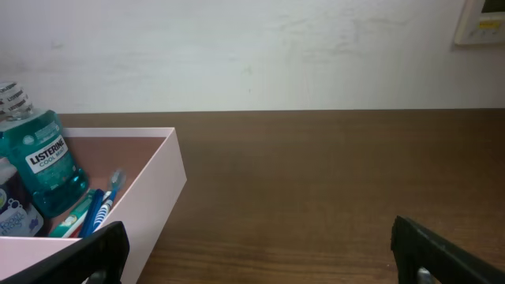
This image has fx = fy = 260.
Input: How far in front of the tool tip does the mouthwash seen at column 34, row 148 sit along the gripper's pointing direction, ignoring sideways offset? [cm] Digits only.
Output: 20.1
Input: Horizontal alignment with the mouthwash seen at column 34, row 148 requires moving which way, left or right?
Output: left
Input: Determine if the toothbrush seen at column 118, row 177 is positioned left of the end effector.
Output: Yes
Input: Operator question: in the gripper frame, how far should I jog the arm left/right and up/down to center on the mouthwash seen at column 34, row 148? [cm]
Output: 26.2 to the left / 6.4 down
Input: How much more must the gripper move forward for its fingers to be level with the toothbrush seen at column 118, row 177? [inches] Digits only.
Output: 10.3
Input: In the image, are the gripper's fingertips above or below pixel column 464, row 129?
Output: Below
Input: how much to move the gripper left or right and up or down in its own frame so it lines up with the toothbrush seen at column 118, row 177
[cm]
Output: 20.5 to the left / 14.4 down
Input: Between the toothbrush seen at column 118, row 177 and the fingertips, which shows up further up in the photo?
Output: The toothbrush seen at column 118, row 177
